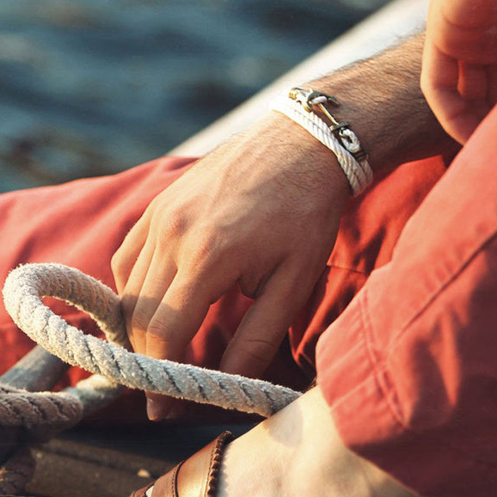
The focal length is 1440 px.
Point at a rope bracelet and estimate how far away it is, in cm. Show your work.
Location: (328, 133)
Edge pixels: (291, 89), (371, 181)
Span in pixels = sqrt((371 - 291)^2 + (181 - 89)^2) = 122 px
True span ≈ 6.5 cm
Depth = focal length * true span / span in pixels = 1440 * 6.5 / 122 = 76.7 cm
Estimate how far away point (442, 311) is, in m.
0.559
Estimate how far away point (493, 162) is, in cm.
56.3
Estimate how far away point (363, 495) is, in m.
0.623
